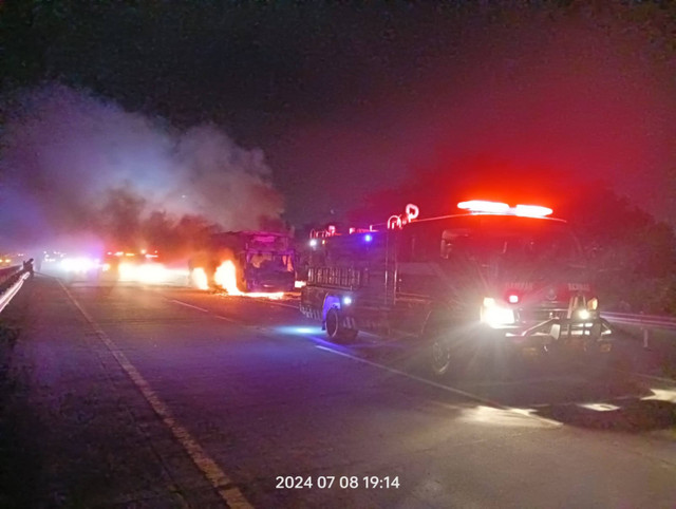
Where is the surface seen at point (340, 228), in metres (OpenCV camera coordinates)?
(0.05, -0.53, 12.90)

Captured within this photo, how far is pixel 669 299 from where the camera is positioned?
65.5 ft

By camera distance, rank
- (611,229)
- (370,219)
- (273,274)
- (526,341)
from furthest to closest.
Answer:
1. (370,219)
2. (611,229)
3. (273,274)
4. (526,341)

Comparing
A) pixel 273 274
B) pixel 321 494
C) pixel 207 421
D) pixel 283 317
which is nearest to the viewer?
pixel 321 494

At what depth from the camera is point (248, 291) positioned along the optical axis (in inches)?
1017

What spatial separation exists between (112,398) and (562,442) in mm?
4922

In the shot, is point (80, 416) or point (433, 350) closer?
point (80, 416)

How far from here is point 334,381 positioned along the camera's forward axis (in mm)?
8383

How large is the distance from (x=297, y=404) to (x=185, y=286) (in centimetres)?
2652

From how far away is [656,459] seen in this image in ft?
16.7

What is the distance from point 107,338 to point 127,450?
754 cm

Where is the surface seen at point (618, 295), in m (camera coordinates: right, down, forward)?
(9.55, 1.39, 21.38)

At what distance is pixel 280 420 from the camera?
636 cm

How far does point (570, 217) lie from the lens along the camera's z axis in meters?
30.7

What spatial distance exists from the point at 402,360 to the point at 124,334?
20.3 ft

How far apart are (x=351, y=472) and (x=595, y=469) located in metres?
1.89

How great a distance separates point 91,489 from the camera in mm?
4469

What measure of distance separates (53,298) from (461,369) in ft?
60.3

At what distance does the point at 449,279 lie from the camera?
8.43 metres

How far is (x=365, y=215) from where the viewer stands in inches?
1654

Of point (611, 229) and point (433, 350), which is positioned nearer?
point (433, 350)

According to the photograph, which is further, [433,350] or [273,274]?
[273,274]

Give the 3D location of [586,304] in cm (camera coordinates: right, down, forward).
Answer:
(331, 67, 836)
